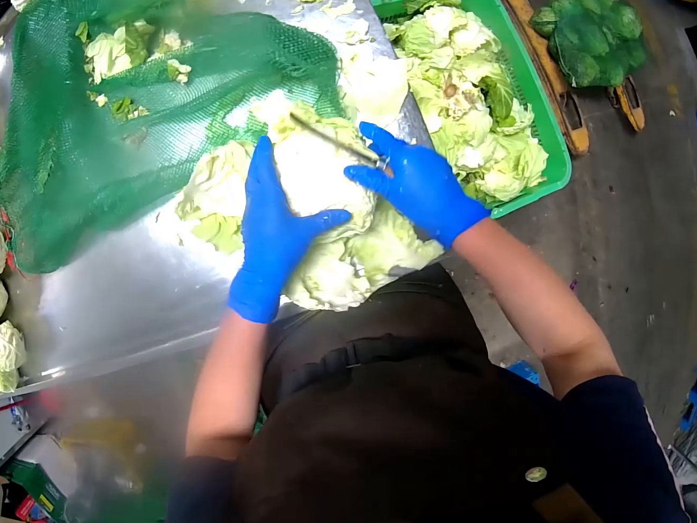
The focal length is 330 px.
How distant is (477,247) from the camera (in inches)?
12.56

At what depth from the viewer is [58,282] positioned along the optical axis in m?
0.50

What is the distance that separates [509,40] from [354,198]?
704 millimetres

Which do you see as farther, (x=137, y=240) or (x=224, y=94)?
(x=137, y=240)

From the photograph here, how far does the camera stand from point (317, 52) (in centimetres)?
38.8

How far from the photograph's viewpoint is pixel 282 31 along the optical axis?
362mm

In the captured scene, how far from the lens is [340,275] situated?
1.416 ft

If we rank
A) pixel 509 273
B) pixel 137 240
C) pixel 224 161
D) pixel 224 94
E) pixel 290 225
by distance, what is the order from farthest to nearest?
1. pixel 137 240
2. pixel 224 94
3. pixel 224 161
4. pixel 290 225
5. pixel 509 273

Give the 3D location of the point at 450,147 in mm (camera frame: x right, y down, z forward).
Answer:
(209, -231, 623)

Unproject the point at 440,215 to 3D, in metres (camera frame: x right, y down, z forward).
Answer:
(0.094, -0.047, 0.326)

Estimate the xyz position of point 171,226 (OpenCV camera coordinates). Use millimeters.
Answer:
(-296, -56, 490)

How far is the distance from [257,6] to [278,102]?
234 mm

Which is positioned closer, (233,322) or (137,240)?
(233,322)

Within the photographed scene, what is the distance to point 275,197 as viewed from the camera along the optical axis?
335 millimetres

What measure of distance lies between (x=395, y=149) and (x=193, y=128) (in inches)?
13.41

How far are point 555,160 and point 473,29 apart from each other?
389 mm

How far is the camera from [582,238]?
126.8cm

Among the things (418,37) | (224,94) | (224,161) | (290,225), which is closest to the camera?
(290,225)

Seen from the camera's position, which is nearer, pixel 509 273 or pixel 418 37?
pixel 509 273

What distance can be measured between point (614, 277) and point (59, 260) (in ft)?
7.33

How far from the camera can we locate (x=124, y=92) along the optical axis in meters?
0.43

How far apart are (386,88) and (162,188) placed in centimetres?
37.6

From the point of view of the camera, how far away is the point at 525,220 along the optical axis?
1327 mm
